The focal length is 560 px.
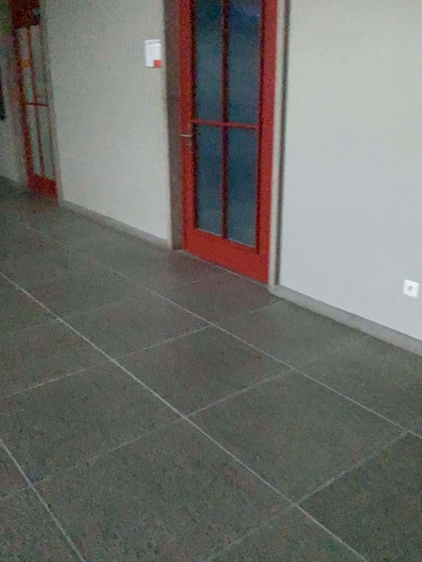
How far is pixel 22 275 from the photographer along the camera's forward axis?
4.19 m

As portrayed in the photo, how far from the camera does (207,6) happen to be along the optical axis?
3.95 meters

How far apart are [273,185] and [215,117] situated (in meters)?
0.82

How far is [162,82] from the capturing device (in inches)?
175

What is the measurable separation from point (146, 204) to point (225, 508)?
3.35 metres

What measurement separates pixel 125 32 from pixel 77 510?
156 inches

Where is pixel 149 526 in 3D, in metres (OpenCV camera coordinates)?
(-0.21, 0.82, 1.92)

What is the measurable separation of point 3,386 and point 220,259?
82.2 inches

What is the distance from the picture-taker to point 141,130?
188 inches

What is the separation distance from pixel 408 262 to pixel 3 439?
2.16 metres

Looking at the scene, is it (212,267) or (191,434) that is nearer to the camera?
(191,434)

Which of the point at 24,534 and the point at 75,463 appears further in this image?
the point at 75,463

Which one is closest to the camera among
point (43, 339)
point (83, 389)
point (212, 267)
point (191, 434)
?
point (191, 434)

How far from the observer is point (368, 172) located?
3076 mm

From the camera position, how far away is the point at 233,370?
2.88 meters

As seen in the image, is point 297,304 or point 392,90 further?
point 297,304

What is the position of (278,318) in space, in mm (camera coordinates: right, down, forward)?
(421, 229, 3490)

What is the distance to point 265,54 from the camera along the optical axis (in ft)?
11.6

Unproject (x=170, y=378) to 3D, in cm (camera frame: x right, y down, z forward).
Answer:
(-20, 49, 282)

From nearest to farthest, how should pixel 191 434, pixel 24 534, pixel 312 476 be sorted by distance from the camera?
pixel 24 534 < pixel 312 476 < pixel 191 434

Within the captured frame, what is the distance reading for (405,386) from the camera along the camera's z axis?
273cm

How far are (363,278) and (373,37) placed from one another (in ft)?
4.33

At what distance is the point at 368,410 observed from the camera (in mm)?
2539
